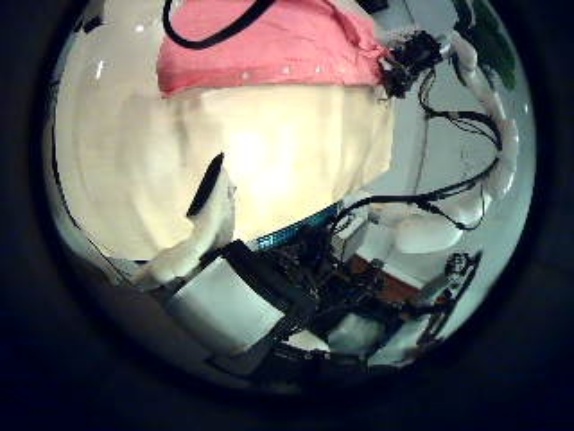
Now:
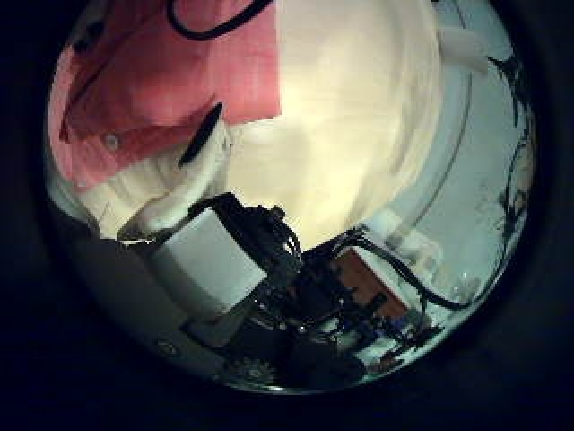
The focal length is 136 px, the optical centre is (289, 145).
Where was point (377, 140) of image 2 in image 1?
[320, 127]
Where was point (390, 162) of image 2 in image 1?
[342, 144]
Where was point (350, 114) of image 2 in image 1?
[294, 111]
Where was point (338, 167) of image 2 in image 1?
[295, 143]
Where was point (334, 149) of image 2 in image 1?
[289, 131]
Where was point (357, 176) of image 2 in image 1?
[313, 152]
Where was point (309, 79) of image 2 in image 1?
[267, 97]
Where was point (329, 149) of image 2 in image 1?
[285, 131]
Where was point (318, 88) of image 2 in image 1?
[272, 100]
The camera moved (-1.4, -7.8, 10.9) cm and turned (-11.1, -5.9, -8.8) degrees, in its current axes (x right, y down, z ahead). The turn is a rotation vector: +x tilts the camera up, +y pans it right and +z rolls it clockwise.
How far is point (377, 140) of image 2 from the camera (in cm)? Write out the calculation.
In image 1: (320, 127)
Lens distortion: too large to triangulate
Depth: about 17.2 cm
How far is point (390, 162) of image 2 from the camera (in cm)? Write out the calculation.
In image 1: (342, 144)
Lens distortion: too large to triangulate
Depth: about 22.6 cm
